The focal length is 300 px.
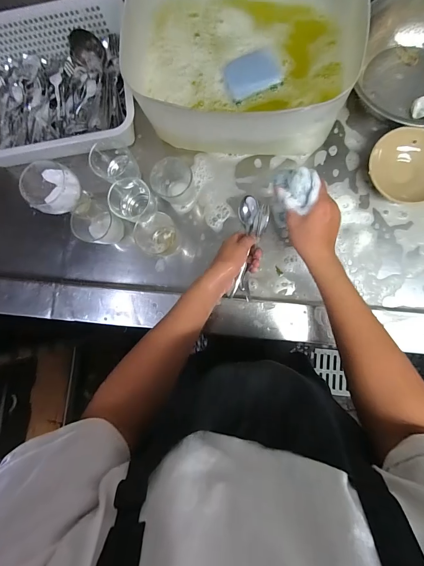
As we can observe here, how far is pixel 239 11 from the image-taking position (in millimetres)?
528

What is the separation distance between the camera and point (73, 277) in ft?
2.125

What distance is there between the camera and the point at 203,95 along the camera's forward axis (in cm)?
53.0

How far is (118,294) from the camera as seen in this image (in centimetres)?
63.0

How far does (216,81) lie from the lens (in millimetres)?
515

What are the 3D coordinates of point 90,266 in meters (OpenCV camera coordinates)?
(-0.258, -0.037, 0.651)

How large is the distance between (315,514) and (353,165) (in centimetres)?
57.0

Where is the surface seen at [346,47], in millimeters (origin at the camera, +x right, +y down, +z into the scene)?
(231, -405, 479)

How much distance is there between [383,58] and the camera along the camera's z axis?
1.856ft

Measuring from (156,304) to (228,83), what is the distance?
0.431 m

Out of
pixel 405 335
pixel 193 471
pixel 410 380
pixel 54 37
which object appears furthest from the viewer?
pixel 54 37

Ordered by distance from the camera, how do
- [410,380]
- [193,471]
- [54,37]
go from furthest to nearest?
[54,37] → [410,380] → [193,471]

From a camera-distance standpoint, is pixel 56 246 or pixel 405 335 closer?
pixel 405 335

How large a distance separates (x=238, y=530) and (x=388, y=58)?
0.787m

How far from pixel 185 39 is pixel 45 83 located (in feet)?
1.014

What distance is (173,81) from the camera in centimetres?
52.8

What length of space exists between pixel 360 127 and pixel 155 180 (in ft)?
1.430

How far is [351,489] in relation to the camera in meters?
0.249

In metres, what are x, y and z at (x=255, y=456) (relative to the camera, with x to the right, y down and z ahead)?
(0.041, 0.159, 0.295)

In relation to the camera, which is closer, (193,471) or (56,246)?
(193,471)

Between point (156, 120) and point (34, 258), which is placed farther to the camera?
point (34, 258)

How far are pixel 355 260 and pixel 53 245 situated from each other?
2.021ft

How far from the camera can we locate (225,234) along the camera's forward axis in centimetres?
60.9
